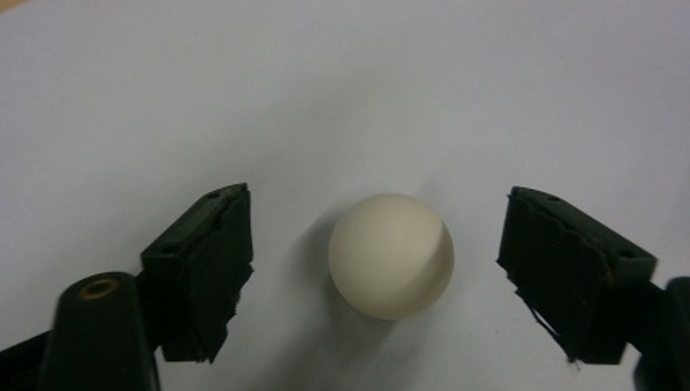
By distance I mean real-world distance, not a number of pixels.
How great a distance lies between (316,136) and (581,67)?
15.2 centimetres

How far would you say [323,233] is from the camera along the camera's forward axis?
0.447 ft

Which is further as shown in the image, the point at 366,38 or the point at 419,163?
the point at 366,38

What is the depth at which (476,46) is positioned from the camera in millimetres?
187

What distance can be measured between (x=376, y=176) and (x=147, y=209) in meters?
0.090

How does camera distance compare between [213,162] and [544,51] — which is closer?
[213,162]

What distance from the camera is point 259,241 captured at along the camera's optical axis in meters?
0.132

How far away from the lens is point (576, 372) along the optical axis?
128mm

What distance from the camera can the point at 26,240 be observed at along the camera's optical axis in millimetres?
122

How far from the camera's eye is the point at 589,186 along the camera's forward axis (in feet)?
0.528

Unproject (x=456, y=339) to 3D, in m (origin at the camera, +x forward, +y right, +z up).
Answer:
(0.127, 0.040, -0.052)

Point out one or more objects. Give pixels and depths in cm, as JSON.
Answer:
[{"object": "white ball", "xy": [391, 254], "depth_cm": 9.9}]

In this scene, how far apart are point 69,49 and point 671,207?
0.923 ft

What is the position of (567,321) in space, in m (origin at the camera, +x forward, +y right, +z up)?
(0.073, 0.046, -0.026)

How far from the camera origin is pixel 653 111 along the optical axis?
0.605 feet

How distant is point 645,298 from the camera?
64mm

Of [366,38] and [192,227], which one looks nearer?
[192,227]

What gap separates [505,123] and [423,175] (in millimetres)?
53
